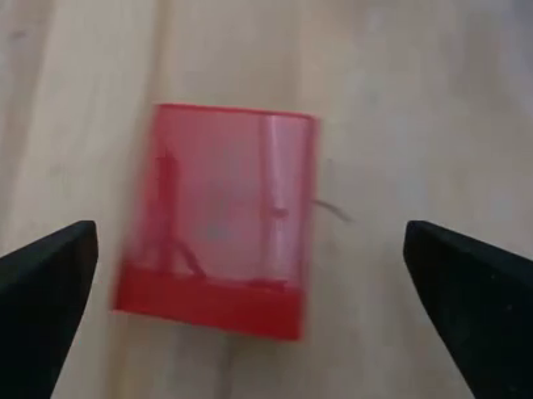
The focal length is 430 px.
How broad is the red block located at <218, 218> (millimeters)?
38

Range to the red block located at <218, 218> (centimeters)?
9.6

